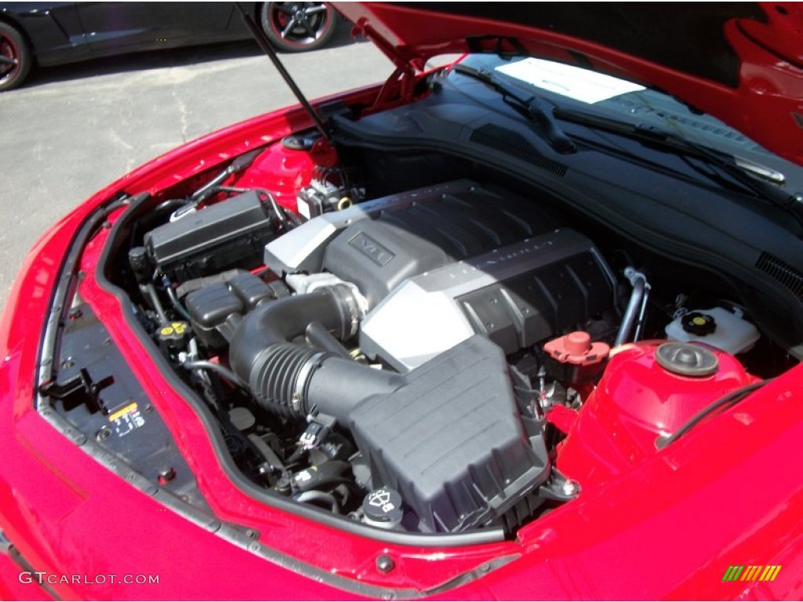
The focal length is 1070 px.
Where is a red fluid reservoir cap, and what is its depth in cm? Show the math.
Pixel: (577, 349)
Endpoints: (543, 346), (609, 352)
Size in pixels = √((609 - 543)² + (352 - 346)²) = 66 px
Physical size ≈ 13.1 cm
Distance = focal length × physical size / size in pixels = 1070 × 13.1 / 66 = 212.4 cm
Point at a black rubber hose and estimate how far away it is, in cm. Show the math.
Pixel: (303, 363)
Endpoints: (237, 329), (393, 390)
Size in pixels = √((393 - 237)² + (390 - 329)²) = 168 px
Physical size ≈ 32.2 cm
Distance = focal length × physical size / size in pixels = 1070 × 32.2 / 168 = 205.1 cm
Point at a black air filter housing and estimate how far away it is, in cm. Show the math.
Pixel: (453, 440)
Endpoints: (416, 369), (493, 522)
Size in pixels = √((493 - 416)² + (522 - 369)²) = 171 px
Physical size ≈ 28.8 cm
Distance = focal length × physical size / size in pixels = 1070 × 28.8 / 171 = 180.2 cm
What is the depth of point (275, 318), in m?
2.164
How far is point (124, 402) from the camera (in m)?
1.992
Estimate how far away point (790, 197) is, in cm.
208.1
